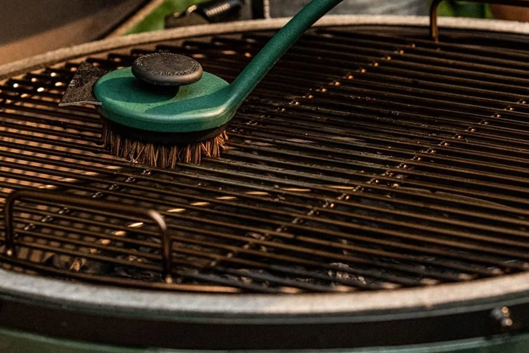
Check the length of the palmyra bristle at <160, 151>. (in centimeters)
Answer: 9.4
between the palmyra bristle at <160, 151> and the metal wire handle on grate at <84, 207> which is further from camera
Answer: palmyra bristle
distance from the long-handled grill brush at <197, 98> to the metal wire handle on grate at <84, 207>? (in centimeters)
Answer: 19.2
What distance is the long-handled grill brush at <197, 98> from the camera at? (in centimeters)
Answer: 118.4
